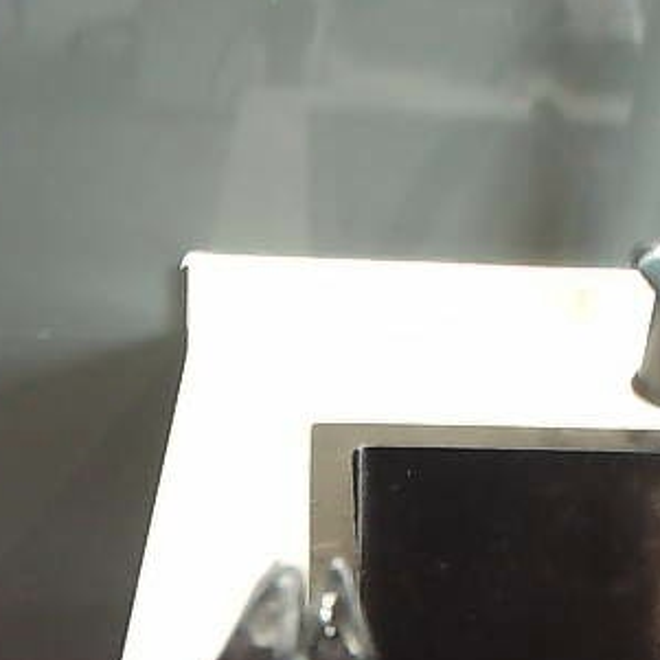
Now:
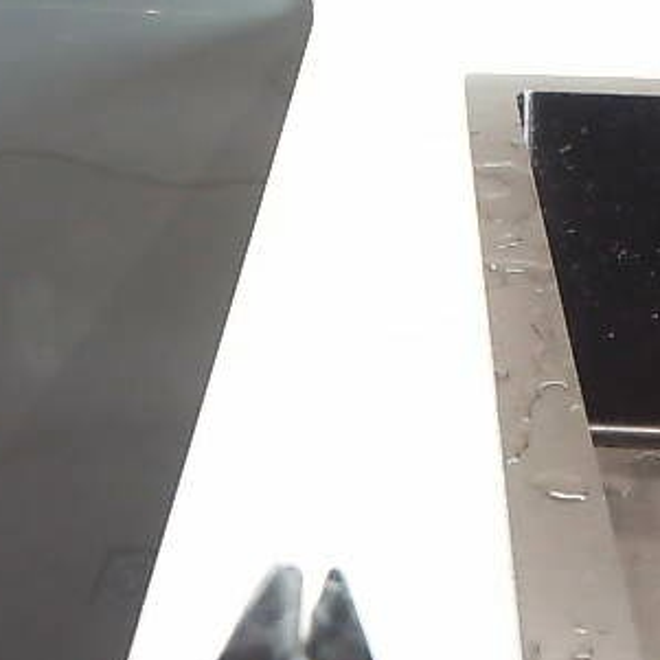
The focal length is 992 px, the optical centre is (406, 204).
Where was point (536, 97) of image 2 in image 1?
[367, 451]
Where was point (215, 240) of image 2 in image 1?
[94, 519]
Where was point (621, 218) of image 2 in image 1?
[441, 540]
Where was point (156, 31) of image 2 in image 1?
[48, 347]
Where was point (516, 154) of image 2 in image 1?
[347, 528]
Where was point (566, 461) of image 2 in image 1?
out of view
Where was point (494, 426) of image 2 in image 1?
out of view
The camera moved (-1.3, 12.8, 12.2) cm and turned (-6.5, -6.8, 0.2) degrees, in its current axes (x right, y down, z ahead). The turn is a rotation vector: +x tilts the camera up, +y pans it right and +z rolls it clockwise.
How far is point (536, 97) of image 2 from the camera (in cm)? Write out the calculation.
Match in image 1: (367, 451)
Lens distortion: small
Corrected for the turn = (367, 451) rotated by (6.5, 6.8, -0.2) degrees = (485, 335)
Parallax in y = 335 - 97 = 238 px
Pixels from centre = 335 - 204 = 131 px
Depth = (focal length * move down - pixels from centre * move ahead) / parallax = (992 * 12.8 - 131 * 12.2) / 238 = (12697.6 - 1598.2) / 238 = 11099.4 / 238 = 46.6 cm
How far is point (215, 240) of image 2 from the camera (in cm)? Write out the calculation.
Match in image 1: (94, 519)
Lens distortion: small
Corrected for the turn = (94, 519) rotated by (6.5, 6.8, -0.2) degrees = (227, 392)
Parallax in y = 392 - 240 = 152 px
Pixels from centre = 392 - 204 = 188 px
Depth = (focal length * move down - pixels from centre * move ahead) / parallax = (992 * 12.8 - 188 * 12.2) / 152 = (12697.6 - 2293.6) / 152 = 10404 / 152 = 68.4 cm
